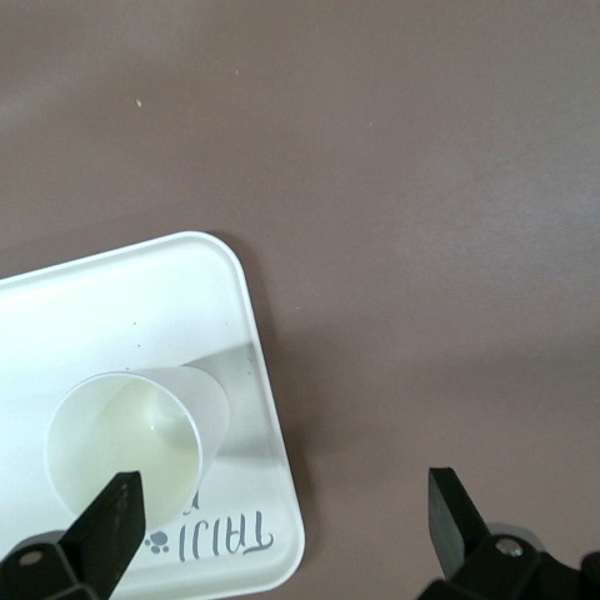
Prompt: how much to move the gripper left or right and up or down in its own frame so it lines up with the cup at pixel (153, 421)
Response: Left by 9.2 centimeters, down by 3.2 centimeters.

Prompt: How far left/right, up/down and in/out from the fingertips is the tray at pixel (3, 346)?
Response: Left by 19.4 centimeters, up by 1.3 centimeters, forward by 15.5 centimeters.

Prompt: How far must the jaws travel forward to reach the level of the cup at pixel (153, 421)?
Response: About 13.8 centimeters.

